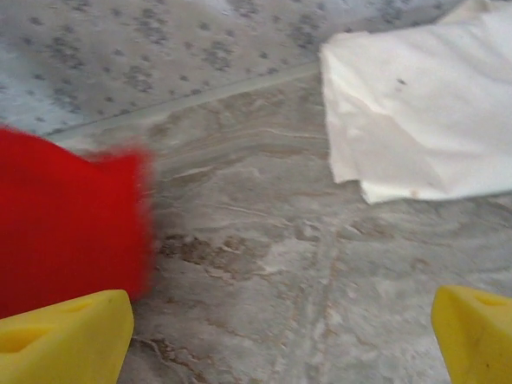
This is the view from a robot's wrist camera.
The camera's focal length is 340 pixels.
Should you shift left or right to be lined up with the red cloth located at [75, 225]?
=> left
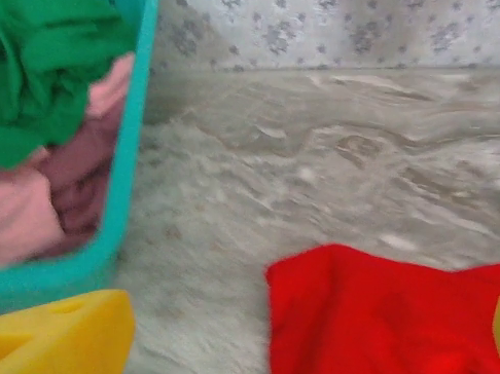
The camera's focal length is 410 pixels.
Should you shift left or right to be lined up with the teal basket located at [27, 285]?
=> left
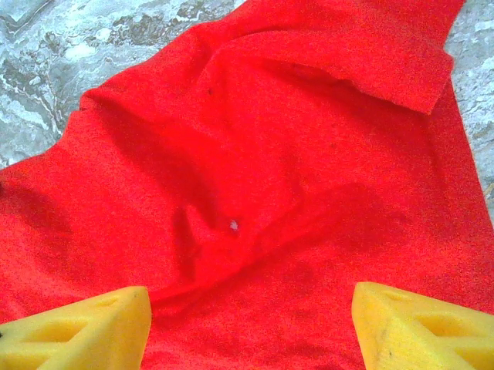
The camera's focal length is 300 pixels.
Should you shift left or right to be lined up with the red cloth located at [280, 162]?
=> right
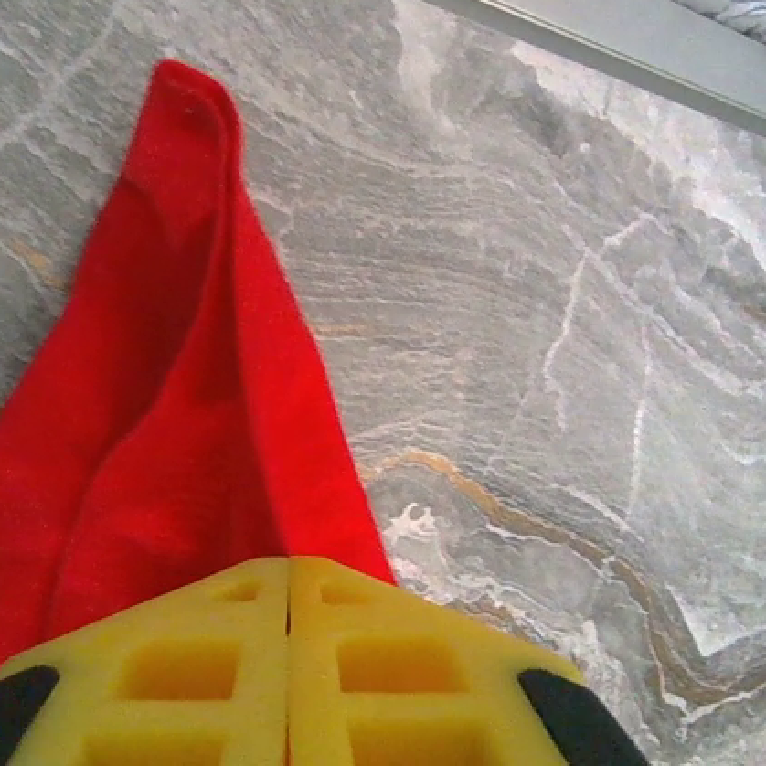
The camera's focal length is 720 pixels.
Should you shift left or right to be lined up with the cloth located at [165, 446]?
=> left
